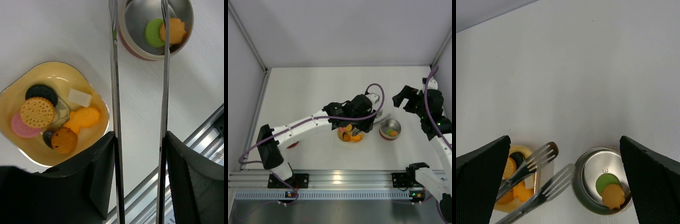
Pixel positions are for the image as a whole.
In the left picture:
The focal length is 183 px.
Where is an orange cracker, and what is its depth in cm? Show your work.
Pixel: (83, 118)
Opposite edges: (66, 127), (98, 110)
Size in the image = sqrt((98 - 66)**2 + (127 - 110)**2) = 36 px
Real size ~ 6.2 cm
Distance from the camera = focal length * real size / size in the image = 183 * 6.2 / 36 = 31.5 cm
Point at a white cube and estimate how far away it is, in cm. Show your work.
Pixel: (80, 98)
Opposite edges: (68, 94), (90, 101)
Size in the image = sqrt((90 - 68)**2 + (101 - 94)**2) = 23 px
Real size ~ 3.7 cm
Distance from the camera = focal length * real size / size in the image = 183 * 3.7 / 23 = 29.4 cm
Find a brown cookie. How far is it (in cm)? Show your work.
Pixel: (64, 140)
Opposite edges: (52, 134), (75, 146)
Size in the image = sqrt((75 - 52)**2 + (146 - 134)**2) = 26 px
Real size ~ 4.2 cm
Distance from the camera = focal length * real size / size in the image = 183 * 4.2 / 26 = 29.6 cm
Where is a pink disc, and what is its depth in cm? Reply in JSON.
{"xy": [19, 128], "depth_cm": 27.5}
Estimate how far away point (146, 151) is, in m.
0.356
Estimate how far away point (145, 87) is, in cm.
33.2
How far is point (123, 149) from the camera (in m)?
0.344
